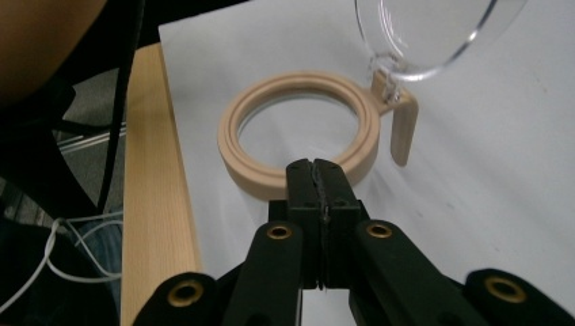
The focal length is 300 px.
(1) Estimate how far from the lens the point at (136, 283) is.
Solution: ~21.2 cm
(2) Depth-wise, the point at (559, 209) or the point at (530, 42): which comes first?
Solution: the point at (559, 209)
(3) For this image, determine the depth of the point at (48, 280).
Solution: ~22.3 cm
